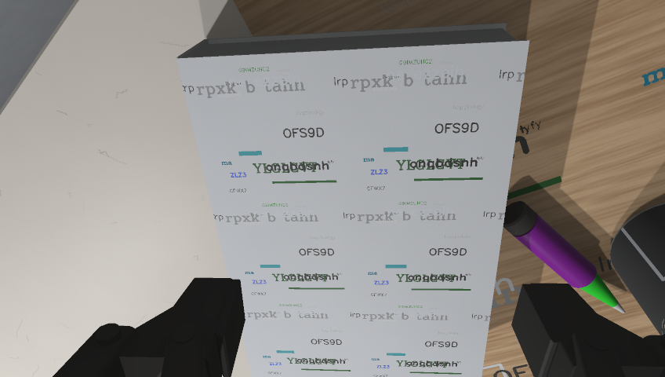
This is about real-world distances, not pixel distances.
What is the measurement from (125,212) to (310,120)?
0.141 m

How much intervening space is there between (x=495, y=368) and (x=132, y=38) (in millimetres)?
288

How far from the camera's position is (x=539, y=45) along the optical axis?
0.638 feet

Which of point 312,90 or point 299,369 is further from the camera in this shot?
point 299,369

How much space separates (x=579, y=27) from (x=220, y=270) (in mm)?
226

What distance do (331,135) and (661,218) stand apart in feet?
0.538

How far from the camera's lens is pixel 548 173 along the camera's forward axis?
0.224 meters

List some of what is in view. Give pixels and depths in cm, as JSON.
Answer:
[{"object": "book", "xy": [360, 192], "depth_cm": 19.9}, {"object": "marker", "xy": [556, 252], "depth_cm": 22.8}]

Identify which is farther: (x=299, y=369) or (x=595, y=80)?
(x=299, y=369)

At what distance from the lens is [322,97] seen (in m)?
0.179

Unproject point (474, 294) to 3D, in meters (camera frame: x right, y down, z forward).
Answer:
(0.070, 0.052, 0.222)

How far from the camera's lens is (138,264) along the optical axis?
0.917ft

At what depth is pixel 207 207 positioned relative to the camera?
25.4cm

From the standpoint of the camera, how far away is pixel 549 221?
9.36 inches

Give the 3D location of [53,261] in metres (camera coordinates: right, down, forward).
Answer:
(-0.176, 0.046, 0.285)

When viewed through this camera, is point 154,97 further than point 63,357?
No

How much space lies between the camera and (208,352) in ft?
0.292

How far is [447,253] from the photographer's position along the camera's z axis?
21.1 centimetres
